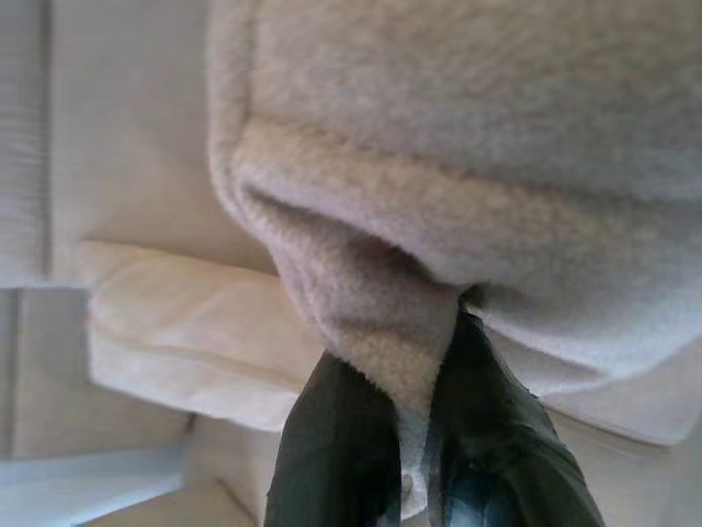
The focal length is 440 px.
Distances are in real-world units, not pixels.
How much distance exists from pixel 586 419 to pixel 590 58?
594 millimetres

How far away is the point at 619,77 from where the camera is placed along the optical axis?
0.060 meters

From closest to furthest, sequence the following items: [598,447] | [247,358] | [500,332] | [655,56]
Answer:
[655,56] < [500,332] < [598,447] < [247,358]

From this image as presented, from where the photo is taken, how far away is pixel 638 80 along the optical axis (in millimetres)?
60

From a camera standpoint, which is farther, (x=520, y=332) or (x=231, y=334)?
(x=231, y=334)

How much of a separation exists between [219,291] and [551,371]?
0.621 metres

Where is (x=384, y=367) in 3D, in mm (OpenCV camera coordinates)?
(5, 13, 60)

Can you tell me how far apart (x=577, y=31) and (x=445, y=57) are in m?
0.018

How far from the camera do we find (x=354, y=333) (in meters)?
0.061

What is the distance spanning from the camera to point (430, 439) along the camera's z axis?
0.064 metres

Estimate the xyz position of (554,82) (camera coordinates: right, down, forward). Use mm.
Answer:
(29, -26, 62)

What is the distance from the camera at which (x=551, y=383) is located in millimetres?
110

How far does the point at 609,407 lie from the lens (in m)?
0.532

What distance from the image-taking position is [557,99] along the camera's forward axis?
6.2cm

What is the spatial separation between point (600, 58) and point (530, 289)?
0.033 m

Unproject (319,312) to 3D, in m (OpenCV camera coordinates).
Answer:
(-0.004, 0.006, 0.063)

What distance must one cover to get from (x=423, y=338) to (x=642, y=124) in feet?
0.140

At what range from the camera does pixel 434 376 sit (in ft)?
0.204

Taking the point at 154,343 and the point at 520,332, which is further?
the point at 154,343

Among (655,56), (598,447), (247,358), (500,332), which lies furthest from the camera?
(247,358)

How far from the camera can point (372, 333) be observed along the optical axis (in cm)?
6.1

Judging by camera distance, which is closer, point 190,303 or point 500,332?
point 500,332

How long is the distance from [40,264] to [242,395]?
390 mm
